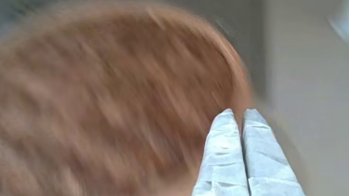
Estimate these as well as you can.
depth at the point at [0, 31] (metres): 0.656
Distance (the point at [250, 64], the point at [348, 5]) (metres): 0.215
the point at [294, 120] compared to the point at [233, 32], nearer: point at [294, 120]
